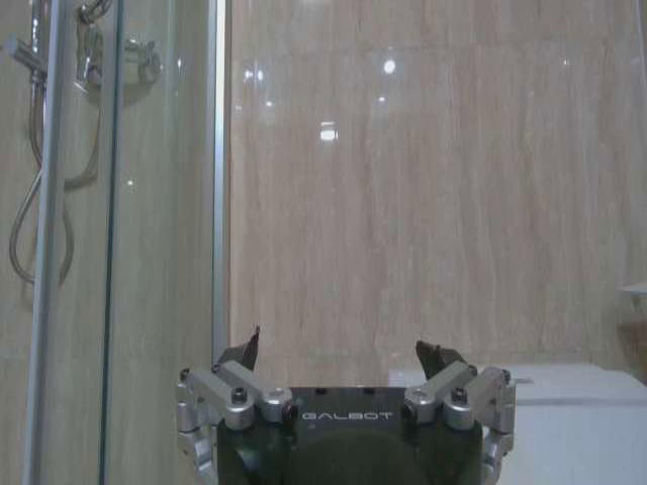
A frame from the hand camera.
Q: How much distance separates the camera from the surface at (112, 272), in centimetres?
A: ~42.8 cm.
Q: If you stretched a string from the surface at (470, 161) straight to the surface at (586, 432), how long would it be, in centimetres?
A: ~53.5 cm.
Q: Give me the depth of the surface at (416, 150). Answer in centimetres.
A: ~83.6 cm.
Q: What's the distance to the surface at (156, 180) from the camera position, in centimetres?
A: ~56.4 cm.
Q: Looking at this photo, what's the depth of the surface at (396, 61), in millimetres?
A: ~881 mm.
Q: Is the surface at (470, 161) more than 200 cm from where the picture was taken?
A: No.
